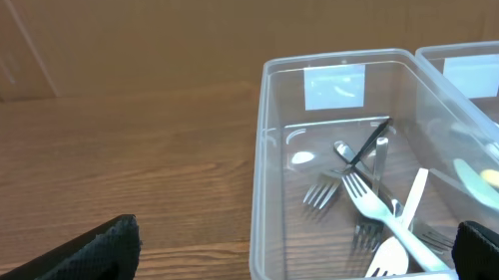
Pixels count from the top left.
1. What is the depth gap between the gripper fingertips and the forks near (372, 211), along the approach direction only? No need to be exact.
16 cm.
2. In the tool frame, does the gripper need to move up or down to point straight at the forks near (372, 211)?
Down.
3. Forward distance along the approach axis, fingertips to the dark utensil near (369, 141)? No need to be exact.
28 cm.
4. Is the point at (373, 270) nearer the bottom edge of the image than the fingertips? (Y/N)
Y.
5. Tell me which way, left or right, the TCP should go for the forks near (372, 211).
Right.
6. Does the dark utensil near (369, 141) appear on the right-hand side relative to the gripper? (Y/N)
Y.
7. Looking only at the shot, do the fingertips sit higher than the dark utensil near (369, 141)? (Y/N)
N.
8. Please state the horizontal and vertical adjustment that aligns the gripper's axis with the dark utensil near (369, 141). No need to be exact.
9 cm to the right and 13 cm down.
